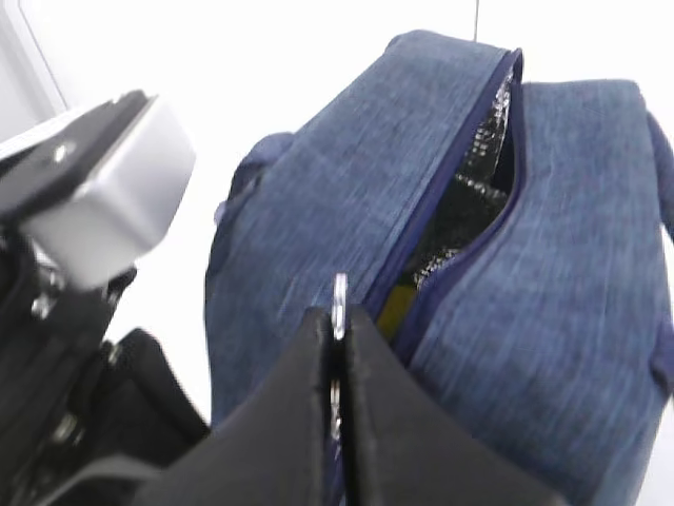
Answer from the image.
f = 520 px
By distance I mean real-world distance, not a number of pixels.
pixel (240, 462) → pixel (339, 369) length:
4.5 cm
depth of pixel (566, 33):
41.4 cm
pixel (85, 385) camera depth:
14.9 cm
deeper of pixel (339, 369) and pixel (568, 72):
Pixel (568, 72)
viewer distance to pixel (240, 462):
6.4 cm
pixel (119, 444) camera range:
14.7 cm
